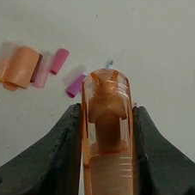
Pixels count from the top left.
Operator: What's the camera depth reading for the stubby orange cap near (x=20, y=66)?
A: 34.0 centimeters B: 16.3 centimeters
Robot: A
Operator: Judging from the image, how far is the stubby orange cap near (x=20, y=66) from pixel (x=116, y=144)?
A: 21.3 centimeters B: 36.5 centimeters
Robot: A
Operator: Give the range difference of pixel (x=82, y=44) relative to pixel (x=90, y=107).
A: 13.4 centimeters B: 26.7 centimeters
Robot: B
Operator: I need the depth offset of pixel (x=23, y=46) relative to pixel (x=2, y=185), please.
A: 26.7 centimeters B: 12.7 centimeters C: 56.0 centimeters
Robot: A
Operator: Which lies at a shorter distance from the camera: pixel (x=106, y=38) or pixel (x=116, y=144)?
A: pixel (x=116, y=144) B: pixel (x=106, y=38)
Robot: A
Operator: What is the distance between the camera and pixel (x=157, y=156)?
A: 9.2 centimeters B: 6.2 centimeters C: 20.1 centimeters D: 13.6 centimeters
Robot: A
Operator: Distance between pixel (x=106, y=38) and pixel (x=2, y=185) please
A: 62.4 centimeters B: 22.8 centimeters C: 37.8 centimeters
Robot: C
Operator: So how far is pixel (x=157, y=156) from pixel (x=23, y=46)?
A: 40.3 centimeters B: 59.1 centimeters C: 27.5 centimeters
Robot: C
